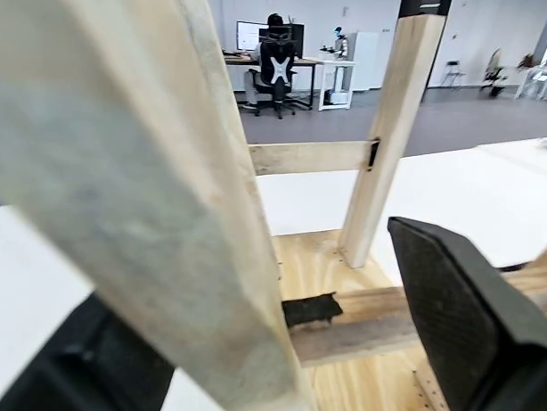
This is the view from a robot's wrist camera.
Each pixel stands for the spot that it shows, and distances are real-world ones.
Say how far the spot at pixel (475,282) is from the spot at pixel (177,327). Answer: 2.5 inches
Say how far the spot at pixel (199,352) is from the spot at pixel (385,374). Answer: 7.5 inches
Say how far the spot at pixel (230,378) is from the spot at pixel (420,249). Answer: 2.4 inches
How far does the camera sit from the spot at pixel (199,352)? Answer: 2.4 inches
Along the viewing direction, how far away is the spot at pixel (230,378)? Answer: 2.5 inches
What's the depth to the spot at pixel (217,389)? Answer: 2.5 inches
Is distance camera to the spot at pixel (385,374) smaller than 20 inches? Yes or no? Answer: yes
